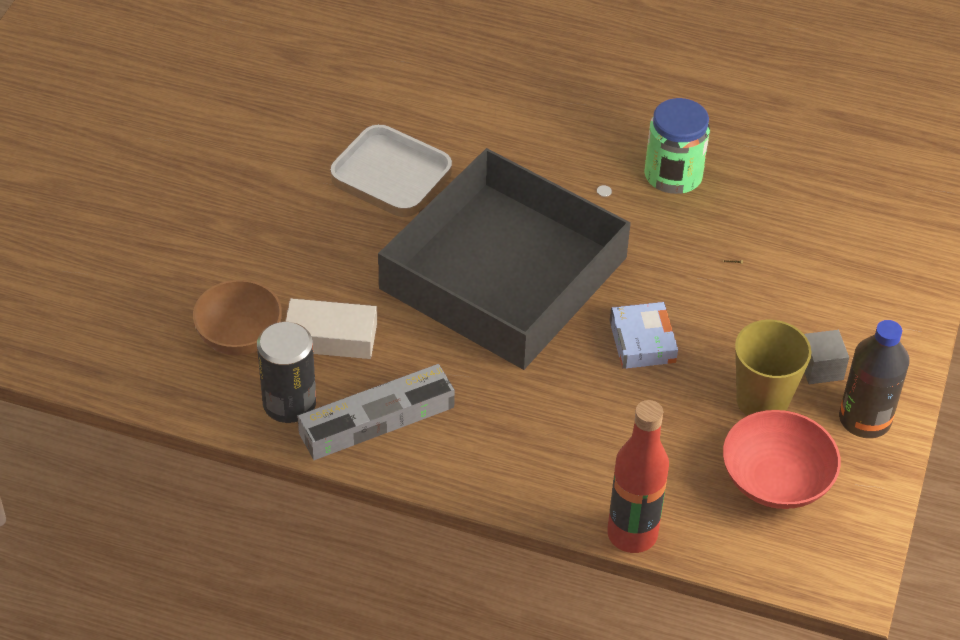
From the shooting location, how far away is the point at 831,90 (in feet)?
9.472

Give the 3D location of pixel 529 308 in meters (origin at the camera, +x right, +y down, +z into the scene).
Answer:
(0.064, -0.015, 2.602)

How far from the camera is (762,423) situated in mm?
2455

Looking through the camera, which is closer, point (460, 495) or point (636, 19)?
point (460, 495)

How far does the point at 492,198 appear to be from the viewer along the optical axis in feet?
8.952

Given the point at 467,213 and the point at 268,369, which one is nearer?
the point at 268,369

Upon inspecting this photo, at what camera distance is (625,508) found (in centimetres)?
230.3

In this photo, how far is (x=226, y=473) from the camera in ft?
11.357

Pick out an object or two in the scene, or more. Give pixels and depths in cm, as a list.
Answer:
- cup [769, 365]: 251.3 cm
- bottle [639, 483]: 226.0 cm

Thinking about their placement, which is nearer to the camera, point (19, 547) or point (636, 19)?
point (636, 19)

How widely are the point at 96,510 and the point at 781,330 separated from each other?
1.412 metres

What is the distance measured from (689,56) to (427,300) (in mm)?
625

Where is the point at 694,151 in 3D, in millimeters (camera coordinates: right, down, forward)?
(284, -223, 2683)

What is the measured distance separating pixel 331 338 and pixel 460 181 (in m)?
0.300

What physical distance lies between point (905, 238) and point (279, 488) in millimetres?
1238

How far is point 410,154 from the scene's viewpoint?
9.120 ft

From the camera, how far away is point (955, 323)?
260.6cm

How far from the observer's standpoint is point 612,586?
333.0 cm
